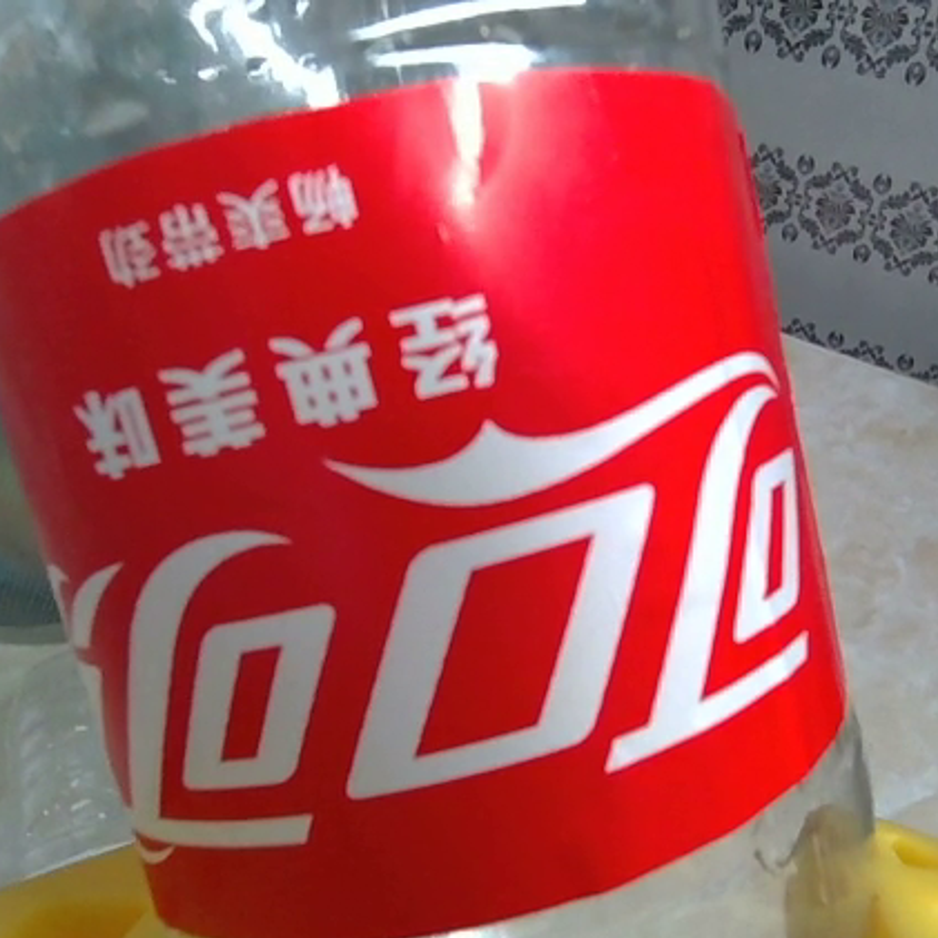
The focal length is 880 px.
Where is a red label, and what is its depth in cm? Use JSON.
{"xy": [395, 388], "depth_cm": 5.6}
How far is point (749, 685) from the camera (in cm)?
6.4
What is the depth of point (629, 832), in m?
0.060
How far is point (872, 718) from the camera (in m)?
0.440
